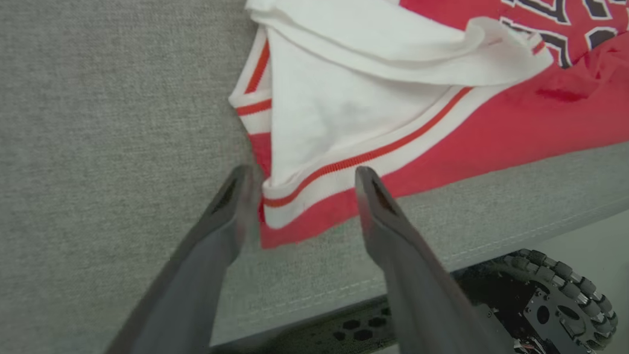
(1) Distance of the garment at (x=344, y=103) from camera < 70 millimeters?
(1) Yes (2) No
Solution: 2
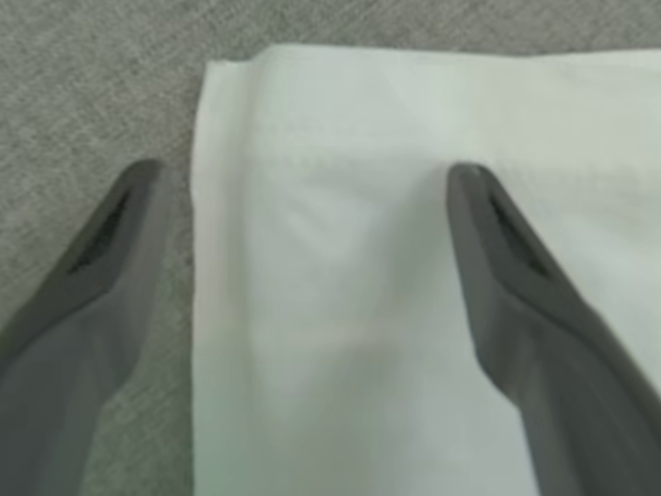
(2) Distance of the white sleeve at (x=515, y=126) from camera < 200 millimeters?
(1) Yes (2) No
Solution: 1
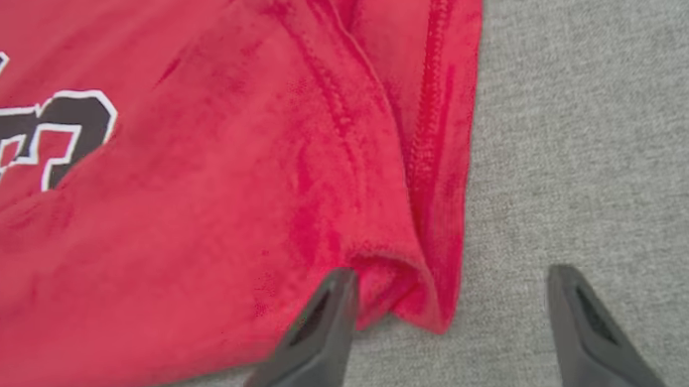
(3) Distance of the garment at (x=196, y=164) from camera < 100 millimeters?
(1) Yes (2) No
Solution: 2
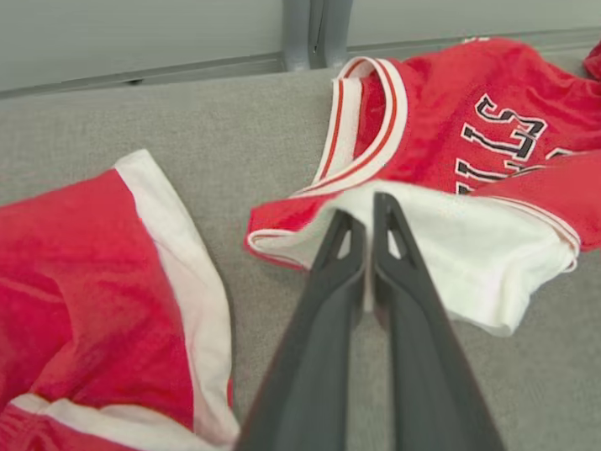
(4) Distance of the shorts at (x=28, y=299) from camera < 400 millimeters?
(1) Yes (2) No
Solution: 1
